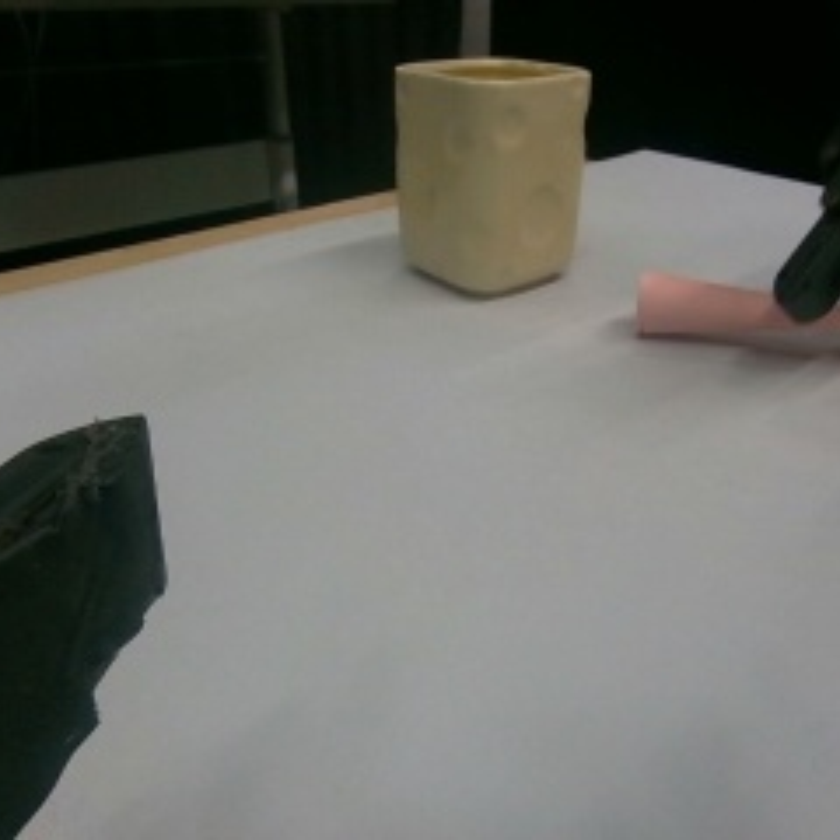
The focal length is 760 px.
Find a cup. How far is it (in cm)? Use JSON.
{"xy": [491, 113], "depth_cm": 35.8}
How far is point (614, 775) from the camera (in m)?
0.17
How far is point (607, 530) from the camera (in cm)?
24.8
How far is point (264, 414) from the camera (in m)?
0.30
